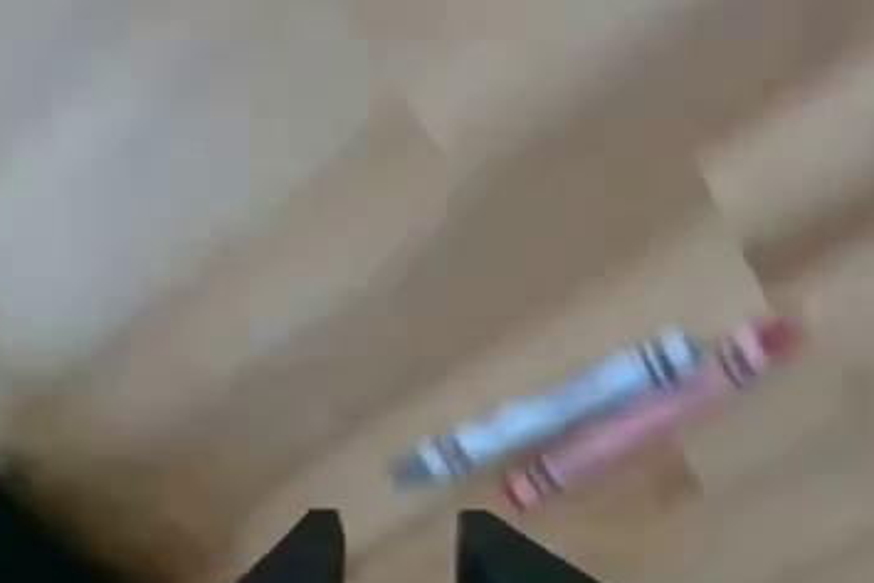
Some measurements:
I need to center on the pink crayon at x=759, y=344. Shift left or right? right
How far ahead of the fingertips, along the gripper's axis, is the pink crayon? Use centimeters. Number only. 11.2
